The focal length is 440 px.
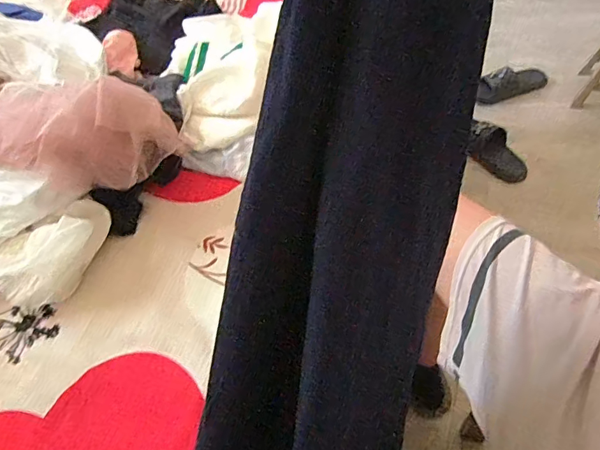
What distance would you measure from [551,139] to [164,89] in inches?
46.93

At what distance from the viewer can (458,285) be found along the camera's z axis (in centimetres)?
57.0

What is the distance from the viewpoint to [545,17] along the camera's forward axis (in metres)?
1.803

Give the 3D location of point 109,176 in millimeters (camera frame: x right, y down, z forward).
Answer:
(-292, -74, 684)

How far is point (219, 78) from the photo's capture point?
84.2cm

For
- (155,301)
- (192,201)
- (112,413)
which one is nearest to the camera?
(112,413)

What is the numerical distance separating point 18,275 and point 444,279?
0.598 meters

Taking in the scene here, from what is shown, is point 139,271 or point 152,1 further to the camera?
point 152,1

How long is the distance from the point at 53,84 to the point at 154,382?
565 mm

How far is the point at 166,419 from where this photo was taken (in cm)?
52.5

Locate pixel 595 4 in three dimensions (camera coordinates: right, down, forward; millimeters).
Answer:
(1210, -905, 1820)

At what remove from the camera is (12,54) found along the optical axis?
0.829m

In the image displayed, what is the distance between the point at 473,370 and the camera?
544 mm

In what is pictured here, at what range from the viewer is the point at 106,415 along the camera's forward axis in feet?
1.747

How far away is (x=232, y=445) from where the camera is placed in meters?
0.424

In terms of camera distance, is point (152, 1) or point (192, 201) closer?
point (192, 201)

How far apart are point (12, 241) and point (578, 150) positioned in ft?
4.854

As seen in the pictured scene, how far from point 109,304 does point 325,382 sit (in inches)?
13.26

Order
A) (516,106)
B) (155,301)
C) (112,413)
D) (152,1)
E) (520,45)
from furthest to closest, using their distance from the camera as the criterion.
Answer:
(520,45) > (516,106) > (152,1) > (155,301) > (112,413)

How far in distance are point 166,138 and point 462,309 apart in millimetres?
498

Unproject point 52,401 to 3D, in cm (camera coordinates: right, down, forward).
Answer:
(-30.4, 21.8, 54.6)

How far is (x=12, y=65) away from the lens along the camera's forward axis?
2.679 feet

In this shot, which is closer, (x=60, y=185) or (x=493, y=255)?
(x=493, y=255)
